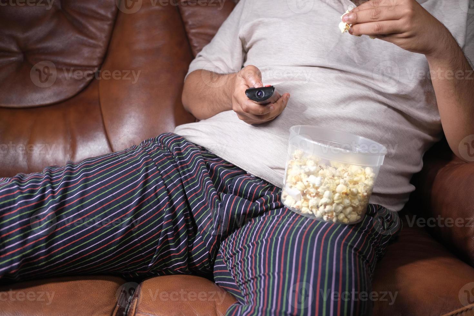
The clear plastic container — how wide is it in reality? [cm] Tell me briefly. About 15.3 cm.
